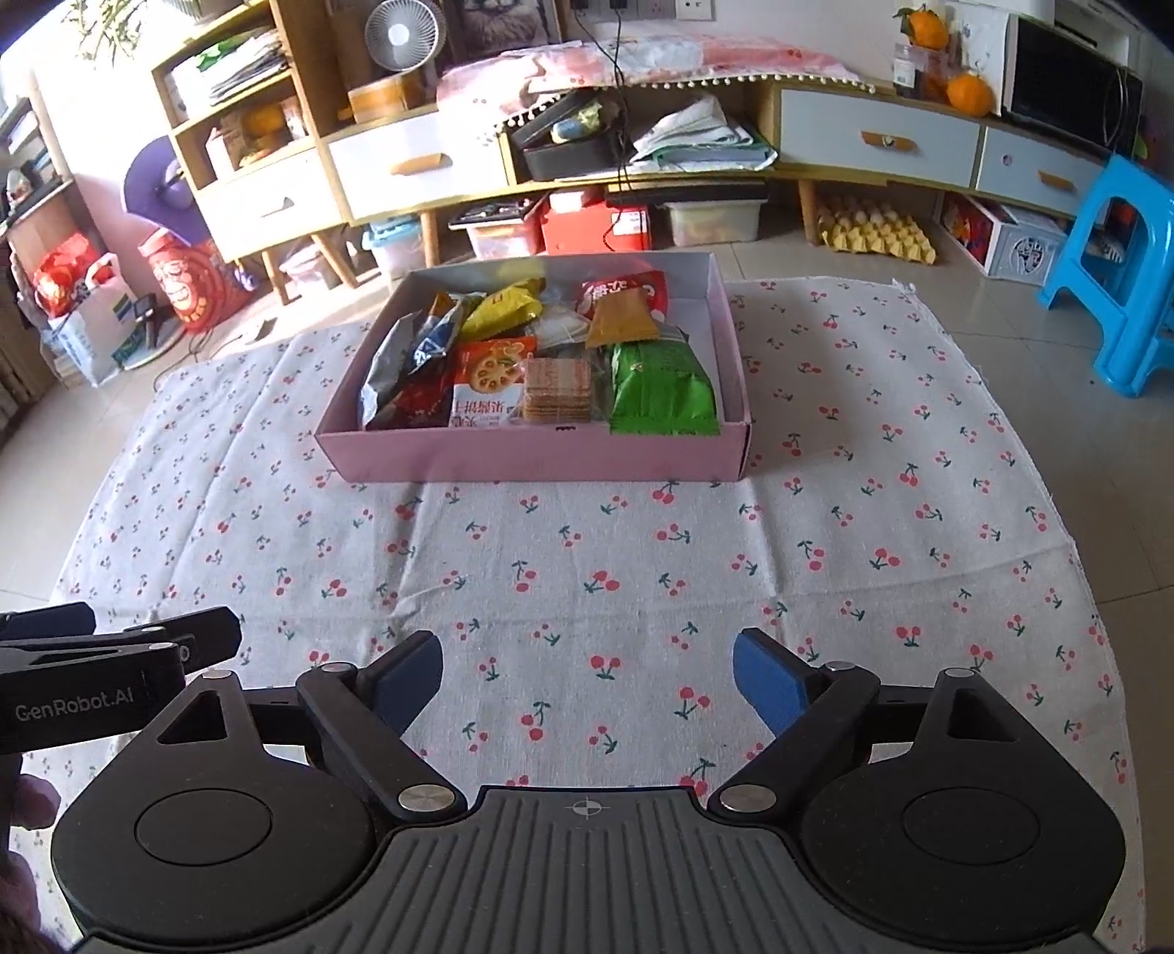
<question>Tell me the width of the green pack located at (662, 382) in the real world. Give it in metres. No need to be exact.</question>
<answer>about 0.05 m</answer>
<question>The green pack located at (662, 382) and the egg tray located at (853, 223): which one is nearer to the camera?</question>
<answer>the green pack</answer>
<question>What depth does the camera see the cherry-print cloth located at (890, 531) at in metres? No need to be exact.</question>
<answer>about 0.27 m</answer>
